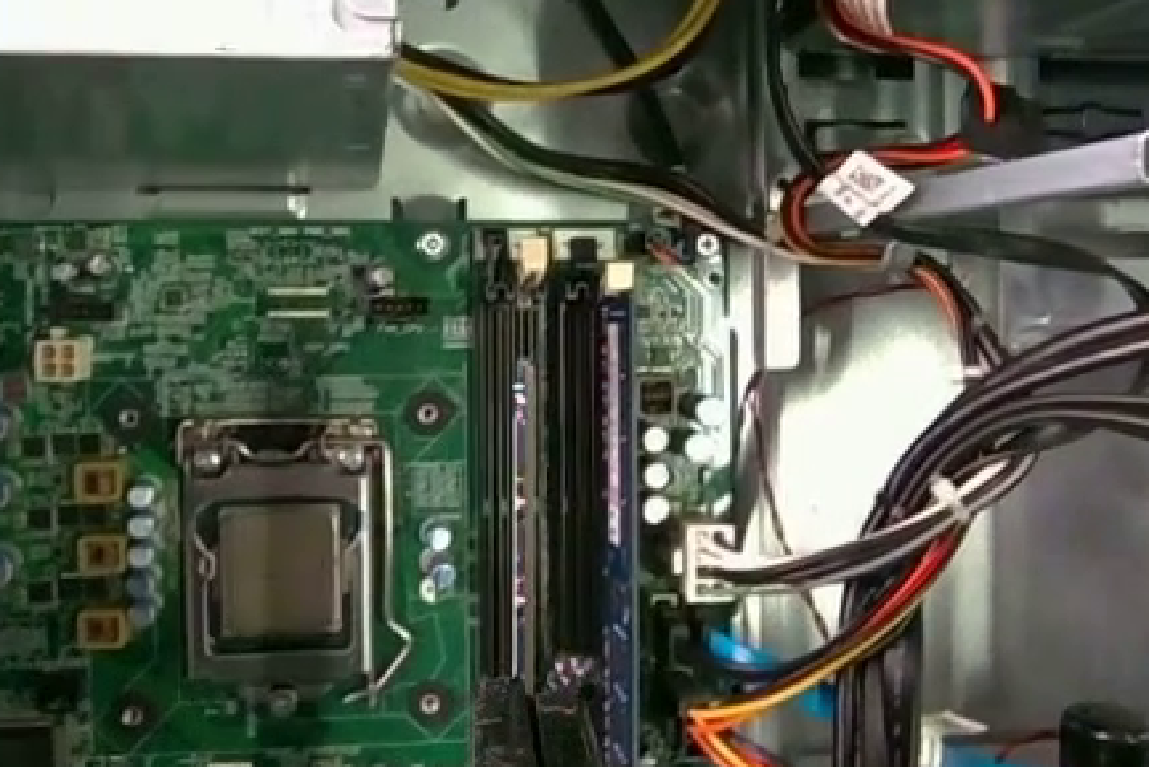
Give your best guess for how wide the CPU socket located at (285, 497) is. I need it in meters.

0.049 meters

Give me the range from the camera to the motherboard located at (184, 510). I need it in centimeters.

26.0 centimeters

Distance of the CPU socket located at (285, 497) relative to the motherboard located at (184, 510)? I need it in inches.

1.0 inches

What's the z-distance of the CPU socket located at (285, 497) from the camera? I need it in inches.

10.4 inches

